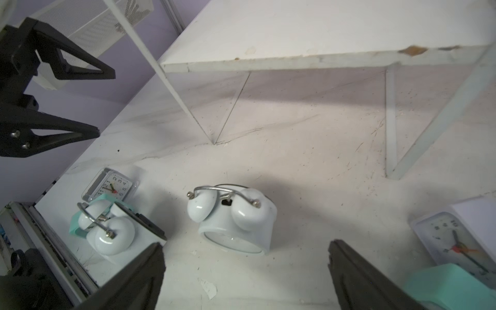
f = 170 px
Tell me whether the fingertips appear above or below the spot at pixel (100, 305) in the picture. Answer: Above
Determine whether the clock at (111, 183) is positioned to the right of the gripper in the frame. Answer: No
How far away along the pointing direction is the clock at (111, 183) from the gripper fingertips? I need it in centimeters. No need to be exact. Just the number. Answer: 19
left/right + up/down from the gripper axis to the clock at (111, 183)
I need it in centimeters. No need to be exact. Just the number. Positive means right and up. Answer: (-24, -10)
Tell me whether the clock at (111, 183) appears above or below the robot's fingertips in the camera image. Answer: Above
